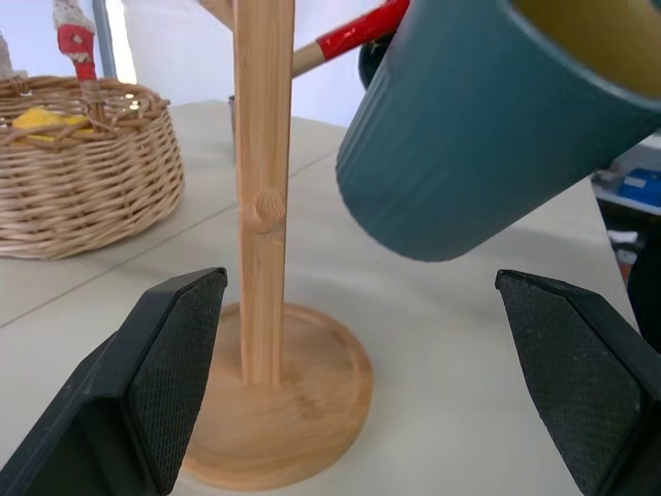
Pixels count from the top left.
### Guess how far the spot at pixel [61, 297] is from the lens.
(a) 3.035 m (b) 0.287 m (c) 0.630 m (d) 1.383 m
b

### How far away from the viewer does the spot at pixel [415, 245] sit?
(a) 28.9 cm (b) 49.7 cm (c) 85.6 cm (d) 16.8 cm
d

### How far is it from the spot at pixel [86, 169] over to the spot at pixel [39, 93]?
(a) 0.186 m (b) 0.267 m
a

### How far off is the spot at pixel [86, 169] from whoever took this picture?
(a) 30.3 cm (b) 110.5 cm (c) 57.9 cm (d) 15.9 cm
a

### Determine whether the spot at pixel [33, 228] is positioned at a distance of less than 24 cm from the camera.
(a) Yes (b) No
b

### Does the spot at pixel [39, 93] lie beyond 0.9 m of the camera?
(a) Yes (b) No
b

